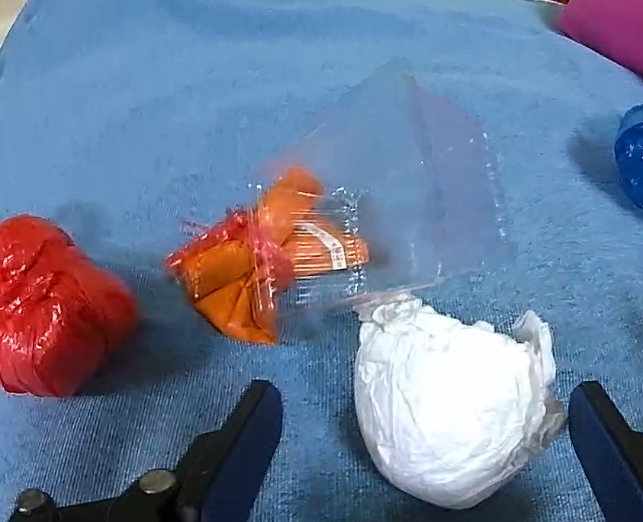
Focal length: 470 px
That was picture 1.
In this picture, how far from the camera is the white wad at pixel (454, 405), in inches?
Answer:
4.0
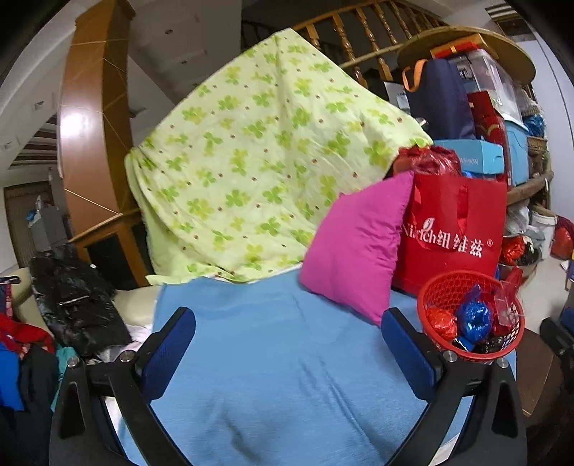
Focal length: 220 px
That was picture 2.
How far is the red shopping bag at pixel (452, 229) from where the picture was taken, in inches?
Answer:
15.8
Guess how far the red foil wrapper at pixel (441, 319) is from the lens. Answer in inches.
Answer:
11.0
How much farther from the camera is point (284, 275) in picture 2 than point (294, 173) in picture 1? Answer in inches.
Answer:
28.0
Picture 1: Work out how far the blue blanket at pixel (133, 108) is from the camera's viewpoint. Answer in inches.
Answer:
10.8
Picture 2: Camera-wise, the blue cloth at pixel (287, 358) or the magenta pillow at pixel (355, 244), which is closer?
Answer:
blue cloth
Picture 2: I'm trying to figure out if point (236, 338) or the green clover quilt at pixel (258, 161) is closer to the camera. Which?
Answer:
point (236, 338)
